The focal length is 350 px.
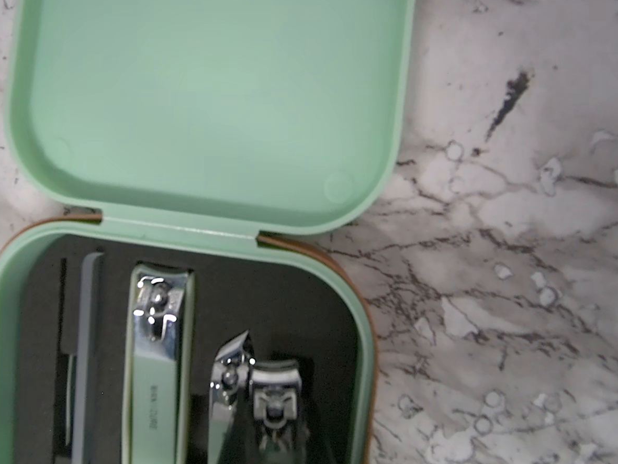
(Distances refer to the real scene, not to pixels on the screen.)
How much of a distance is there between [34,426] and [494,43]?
0.558 feet

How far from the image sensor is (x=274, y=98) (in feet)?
0.33

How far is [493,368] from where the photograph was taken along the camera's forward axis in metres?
0.11

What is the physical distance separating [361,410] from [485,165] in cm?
7.4

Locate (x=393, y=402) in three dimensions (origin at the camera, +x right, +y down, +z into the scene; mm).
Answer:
(25, 49, 113)

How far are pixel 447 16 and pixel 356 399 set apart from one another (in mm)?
104

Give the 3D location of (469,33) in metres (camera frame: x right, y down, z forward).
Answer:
(0.045, -0.053, 0.105)

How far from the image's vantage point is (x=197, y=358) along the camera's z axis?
0.326 ft

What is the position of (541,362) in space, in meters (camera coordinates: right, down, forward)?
(0.068, 0.036, 0.112)

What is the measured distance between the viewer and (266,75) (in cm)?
9.9

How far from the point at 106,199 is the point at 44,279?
0.03 m

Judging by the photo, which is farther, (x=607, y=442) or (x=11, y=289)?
(x=607, y=442)

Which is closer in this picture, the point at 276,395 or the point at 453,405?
the point at 276,395

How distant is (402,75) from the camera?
10.0 cm

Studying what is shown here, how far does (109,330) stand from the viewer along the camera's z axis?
0.10 meters

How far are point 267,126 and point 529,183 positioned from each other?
0.08 m

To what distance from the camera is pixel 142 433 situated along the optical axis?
0.10 meters

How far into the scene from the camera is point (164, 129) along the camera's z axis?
9.8 cm

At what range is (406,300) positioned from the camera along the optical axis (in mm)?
110

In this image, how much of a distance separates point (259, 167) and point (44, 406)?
9.2 cm
